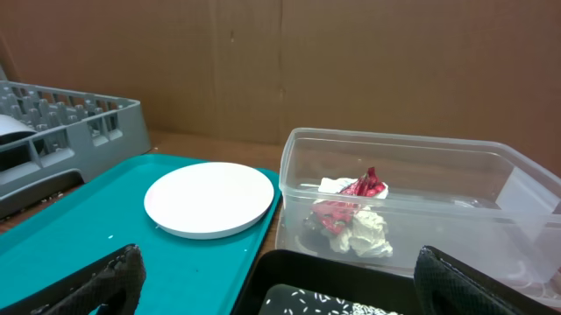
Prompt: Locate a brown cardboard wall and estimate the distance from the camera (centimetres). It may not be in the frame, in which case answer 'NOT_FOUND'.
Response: 351,60, 53.8 centimetres

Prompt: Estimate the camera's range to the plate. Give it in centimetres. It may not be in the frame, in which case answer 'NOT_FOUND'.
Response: 43.3 centimetres

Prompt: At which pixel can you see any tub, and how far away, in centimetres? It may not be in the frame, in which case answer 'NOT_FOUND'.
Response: 491,189, 41.4 centimetres

